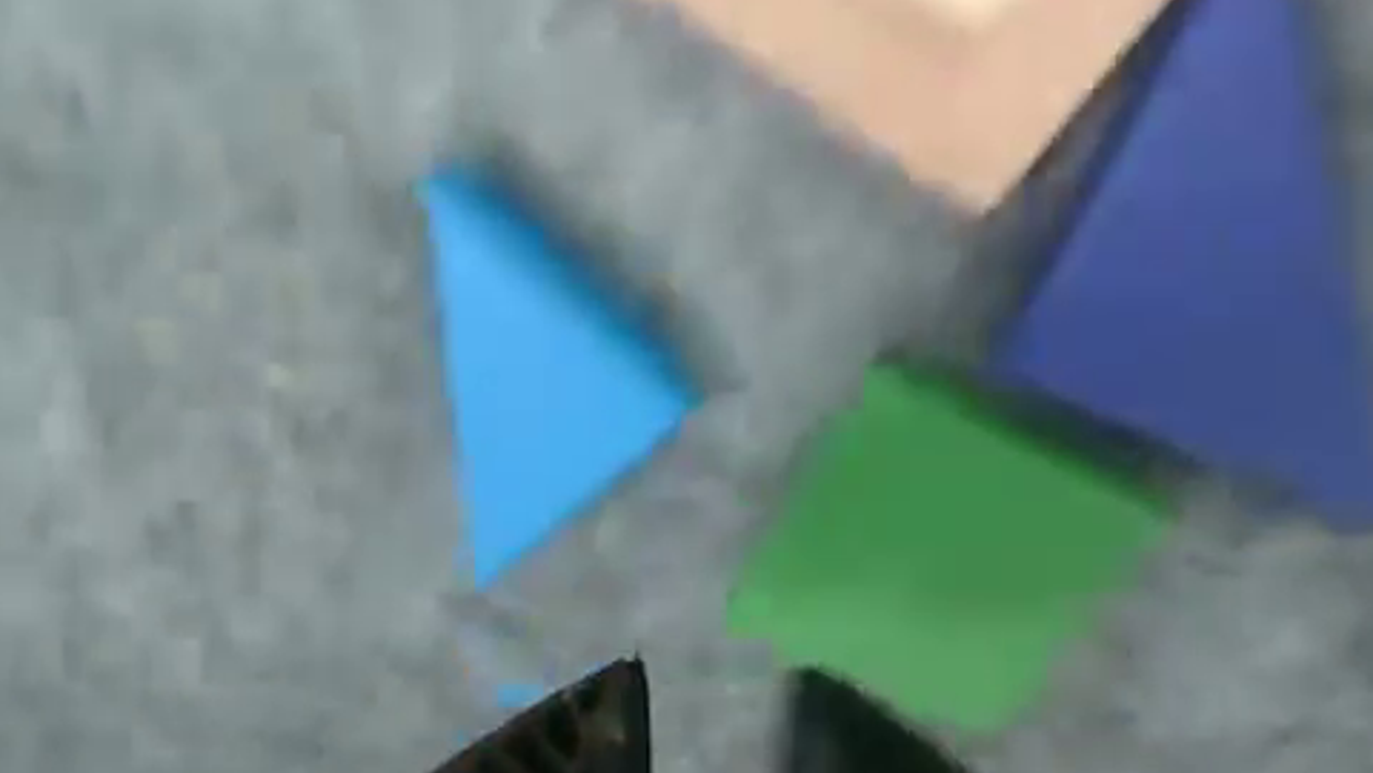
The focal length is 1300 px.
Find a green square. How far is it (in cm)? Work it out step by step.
Pixel: (942, 545)
Edge pixels: (797, 469), (1088, 623)
Apparent span = √((1088 - 797)² + (623 - 469)²) = 329 px
Real span ≈ 3.7 cm
Distance = focal length × real span / apparent span = 1300 × 3.7 / 329 = 14.6 cm
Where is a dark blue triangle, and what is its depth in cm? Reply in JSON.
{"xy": [1214, 270], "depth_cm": 12.5}
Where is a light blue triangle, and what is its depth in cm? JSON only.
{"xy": [542, 373], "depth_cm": 13.0}
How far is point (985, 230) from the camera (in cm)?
12.9
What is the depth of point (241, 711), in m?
0.172
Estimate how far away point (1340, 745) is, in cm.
16.2
